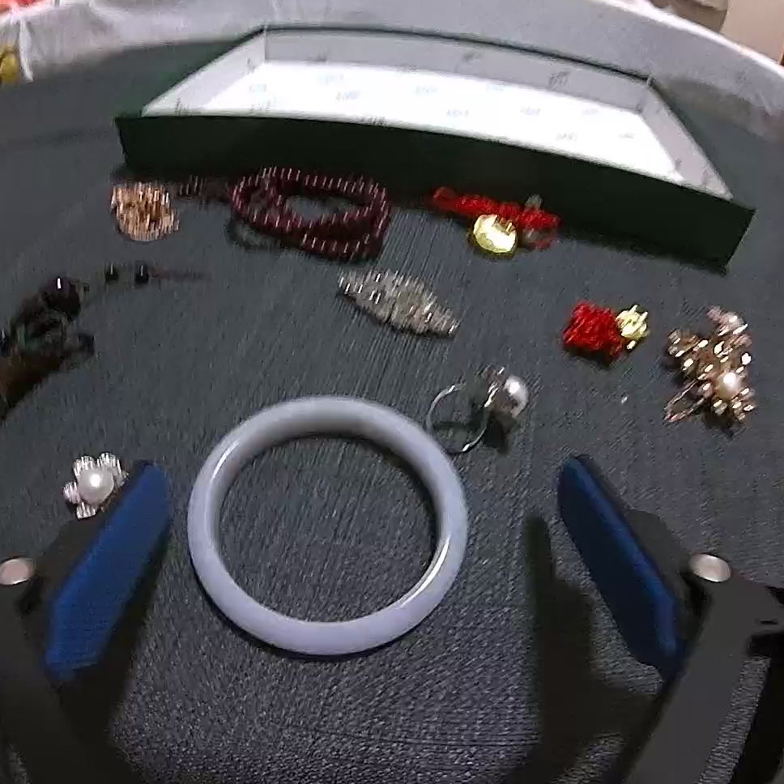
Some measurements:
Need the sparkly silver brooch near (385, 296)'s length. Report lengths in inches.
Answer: 1.7
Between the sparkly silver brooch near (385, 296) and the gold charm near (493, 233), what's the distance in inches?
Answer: 2.4
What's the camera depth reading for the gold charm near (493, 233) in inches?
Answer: 7.8
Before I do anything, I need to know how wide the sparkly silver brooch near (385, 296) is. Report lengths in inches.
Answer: 0.7
